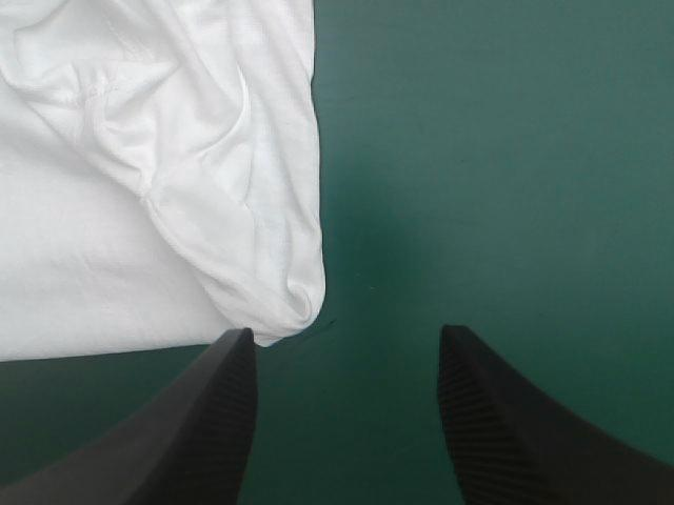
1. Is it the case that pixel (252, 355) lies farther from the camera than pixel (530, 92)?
No.
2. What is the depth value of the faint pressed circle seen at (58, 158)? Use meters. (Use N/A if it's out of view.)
N/A
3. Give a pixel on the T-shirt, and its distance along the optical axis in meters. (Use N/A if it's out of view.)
(126, 210), 0.245 m
